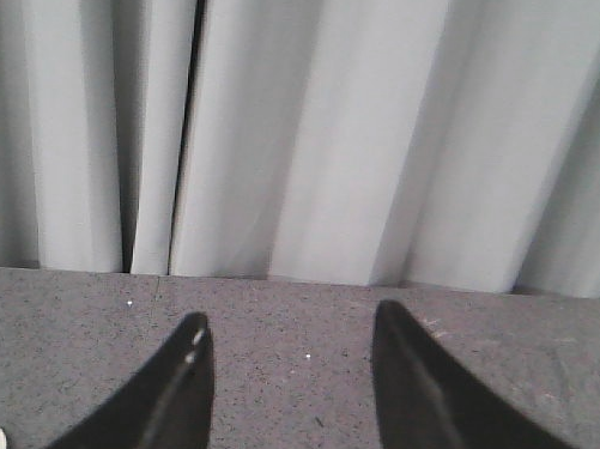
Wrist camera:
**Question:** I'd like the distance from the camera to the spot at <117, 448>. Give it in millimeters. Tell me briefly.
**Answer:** About 69 millimeters.

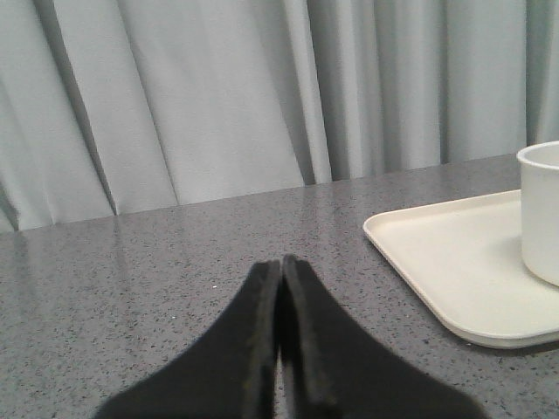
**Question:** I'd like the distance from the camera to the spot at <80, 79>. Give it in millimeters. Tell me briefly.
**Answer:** About 559 millimeters.

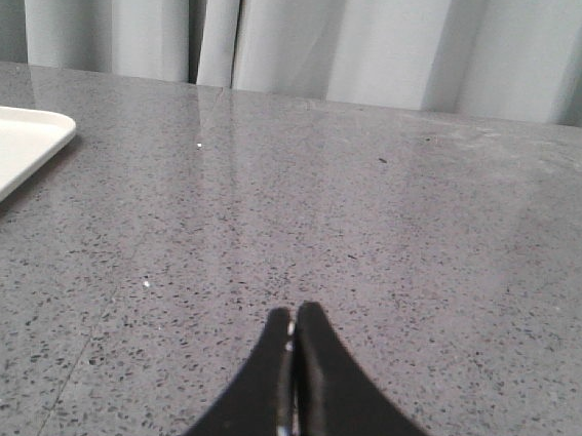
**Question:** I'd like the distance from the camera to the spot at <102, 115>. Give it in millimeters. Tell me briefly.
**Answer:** About 470 millimeters.

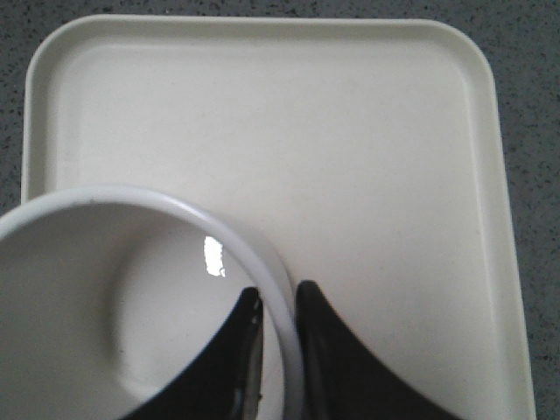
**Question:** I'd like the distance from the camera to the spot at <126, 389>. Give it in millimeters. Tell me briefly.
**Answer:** About 177 millimeters.

